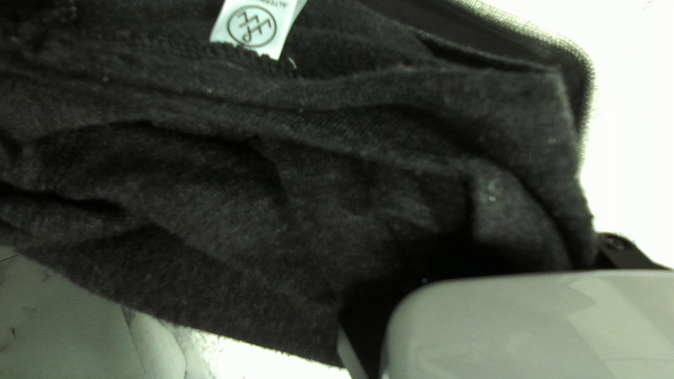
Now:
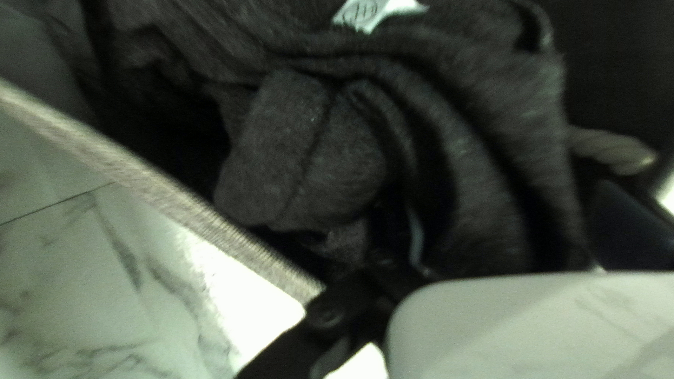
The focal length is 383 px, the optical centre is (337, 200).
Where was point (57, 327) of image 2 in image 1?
[45, 364]
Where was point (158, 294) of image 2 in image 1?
[150, 326]
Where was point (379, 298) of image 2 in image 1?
on the gripper
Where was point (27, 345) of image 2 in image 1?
out of view
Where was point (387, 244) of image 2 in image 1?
on the gripper
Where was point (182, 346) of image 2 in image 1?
out of view
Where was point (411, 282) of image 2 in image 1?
on the gripper
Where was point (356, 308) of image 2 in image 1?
on the gripper
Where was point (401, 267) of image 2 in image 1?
on the gripper
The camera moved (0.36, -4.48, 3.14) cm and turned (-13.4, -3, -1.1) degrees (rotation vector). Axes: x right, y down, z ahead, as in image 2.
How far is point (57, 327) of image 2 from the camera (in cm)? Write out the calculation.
In image 1: (45, 364)
Lens distortion: small
With the camera's turn undone = (45, 364) rotated by (13.4, 3, 1.1) degrees = (91, 257)
Shift in y = 257 − 327 = -70 px
Pixels from centre = 257 − 200 = 57 px
Depth = (focal length × move down − pixels from centre × move ahead) ÷ shift = (383 × (-4.48) − 57 × 3.14) ÷ (-70) = (-1715.84 − 178.98) ÷ (-70) = -1894.82 ÷ (-70) = 27.1 cm
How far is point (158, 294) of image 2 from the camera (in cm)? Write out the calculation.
In image 1: (150, 326)
Lens distortion: small
With the camera's turn undone = (150, 326) rotated by (13.4, 3, 1.1) degrees = (181, 227)
Shift in y = 227 − 294 = -67 px
Pixels from centre = 227 − 200 = 27 px
Depth = (focal length × move down − pixels from centre × move ahead) ÷ shift = (383 × (-4.48) − 27 × 3.14) ÷ (-67) = (-1715.84 − 84.78) ÷ (-67) = -1800.62 ÷ (-67) = 26.9 cm
